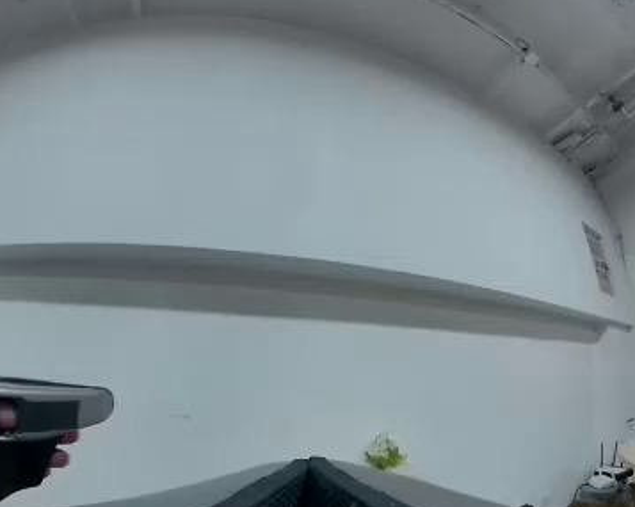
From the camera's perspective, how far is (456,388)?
0.957 m

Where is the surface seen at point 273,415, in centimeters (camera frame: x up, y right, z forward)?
(-49.4, -13.7, 71.7)

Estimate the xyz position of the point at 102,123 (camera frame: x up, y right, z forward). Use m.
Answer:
(0.495, -0.715, 0.776)

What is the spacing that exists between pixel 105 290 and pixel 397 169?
3.848ft

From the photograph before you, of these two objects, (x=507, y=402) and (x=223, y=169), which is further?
(x=507, y=402)

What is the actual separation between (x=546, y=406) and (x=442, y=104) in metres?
1.886

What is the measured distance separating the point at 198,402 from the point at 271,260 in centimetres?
49.1

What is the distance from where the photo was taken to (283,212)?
0.849m

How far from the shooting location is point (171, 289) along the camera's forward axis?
0.802m

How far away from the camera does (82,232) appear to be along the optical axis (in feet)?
2.062

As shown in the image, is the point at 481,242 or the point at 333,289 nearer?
the point at 333,289

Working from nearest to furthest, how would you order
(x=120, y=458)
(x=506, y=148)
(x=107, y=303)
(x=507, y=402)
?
(x=120, y=458) < (x=107, y=303) < (x=507, y=402) < (x=506, y=148)

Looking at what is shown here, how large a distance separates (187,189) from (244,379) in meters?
0.610

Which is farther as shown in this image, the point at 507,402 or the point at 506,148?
the point at 506,148

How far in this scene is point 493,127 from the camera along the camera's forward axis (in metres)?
1.775

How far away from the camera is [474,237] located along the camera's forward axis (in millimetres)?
1114

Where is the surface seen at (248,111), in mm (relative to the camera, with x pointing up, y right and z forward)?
(546, -250, 997)

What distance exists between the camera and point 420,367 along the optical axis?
95.0 cm

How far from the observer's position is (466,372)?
1.009 m

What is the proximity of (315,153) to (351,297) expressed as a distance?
1.791 ft

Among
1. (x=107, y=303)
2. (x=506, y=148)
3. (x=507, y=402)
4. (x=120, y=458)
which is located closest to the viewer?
(x=120, y=458)

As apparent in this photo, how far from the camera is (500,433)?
93.4 cm

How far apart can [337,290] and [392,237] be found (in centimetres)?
27.2
